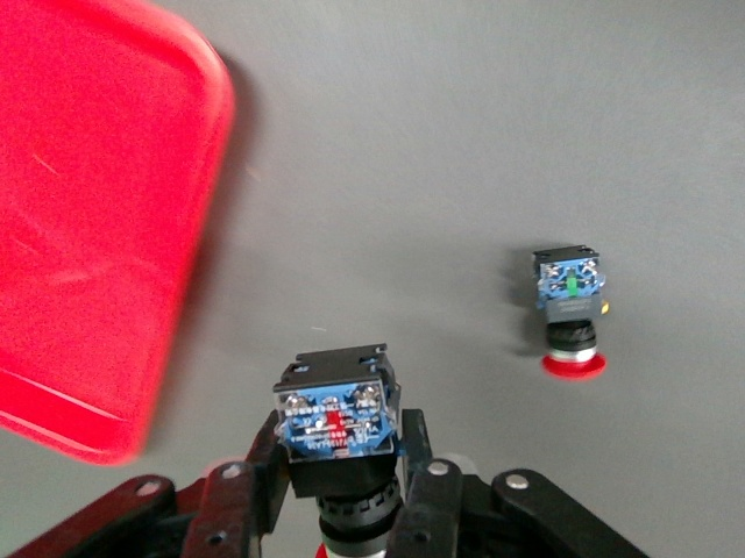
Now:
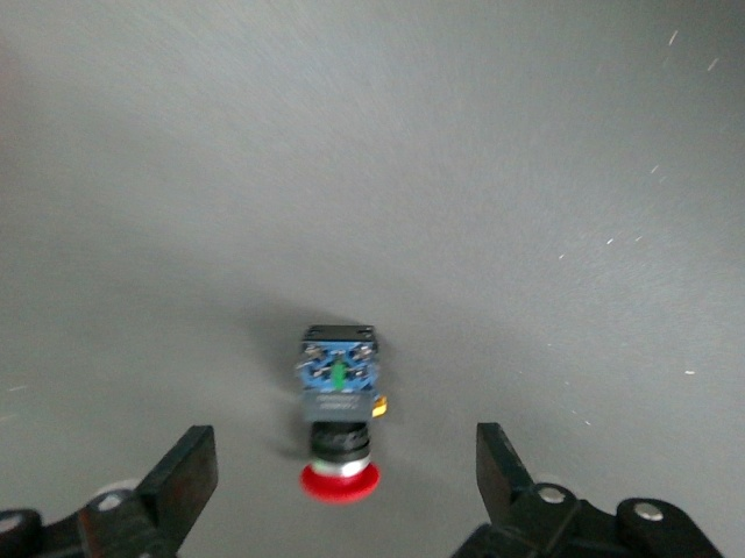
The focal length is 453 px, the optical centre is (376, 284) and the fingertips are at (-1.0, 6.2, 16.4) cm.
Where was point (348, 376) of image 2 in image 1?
[579, 285]
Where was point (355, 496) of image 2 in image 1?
[591, 375]
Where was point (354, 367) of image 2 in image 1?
[584, 278]
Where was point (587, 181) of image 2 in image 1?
out of view
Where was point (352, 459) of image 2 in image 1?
[585, 348]
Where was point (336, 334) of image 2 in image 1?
[565, 255]
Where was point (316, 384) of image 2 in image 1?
[555, 294]
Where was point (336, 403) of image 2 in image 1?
[573, 307]
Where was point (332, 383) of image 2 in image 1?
[568, 292]
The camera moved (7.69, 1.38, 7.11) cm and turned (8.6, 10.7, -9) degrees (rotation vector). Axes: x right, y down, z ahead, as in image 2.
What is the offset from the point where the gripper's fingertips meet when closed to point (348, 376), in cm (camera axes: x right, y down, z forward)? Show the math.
In image 1: (579, 285)
Lens distortion: small
With the camera's turn undone = (579, 285) rotated by (-8.6, -10.7, 9) degrees = (479, 375)
Disparity in x = 479 - 348 = 131 px
Pixels from centre = 479 - 376 = 103 px
Depth = (focal length × move right - pixels from centre × move ahead) / disparity = (453 × 7.69 - 103 × 7.11) / 131 = (3483.57 - 732.33) / 131 = 2751.24 / 131 = 21.0 cm
Right of the camera = (x - centre x) × depth / focal length = (348 - 376) × 21.0 / 453 = -1.3 cm
Down from the camera = (y - centre y) × depth / focal length = (376 - 284) × 21.0 / 453 = 4.3 cm
From the fingertips = (right, down, depth) - fingertips = (-1.3, 4.3, 21.0) - (-1.0, 6.2, 16.4) = (-0.3, -1.9, 4.6) cm
Would the fingertips close on that exact spot? no
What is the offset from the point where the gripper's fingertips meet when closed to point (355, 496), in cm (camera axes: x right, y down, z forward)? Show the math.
In image 1: (591, 375)
Lens distortion: small
With the camera's turn undone = (591, 375) rotated by (-8.6, -10.7, 9) degrees = (481, 466)
Disparity in x = 481 - 355 = 126 px
Pixels from centre = 481 - 376 = 105 px
Depth = (focal length × move right - pixels from centre × move ahead) / disparity = (453 × 7.69 - 105 × 7.11) / 126 = (3483.57 - 746.55) / 126 = 2737.02 / 126 = 21.7 cm
Right of the camera = (x - centre x) × depth / focal length = (355 - 376) × 21.7 / 453 = -1.0 cm
Down from the camera = (y - centre y) × depth / focal length = (496 - 284) × 21.7 / 453 = 10.2 cm
From the fingertips = (right, down, depth) - fingertips = (-1.0, 10.2, 21.7) - (-1.0, 6.2, 16.4) = (0.0, 4.0, 5.3) cm
Would the fingertips close on that exact spot? no
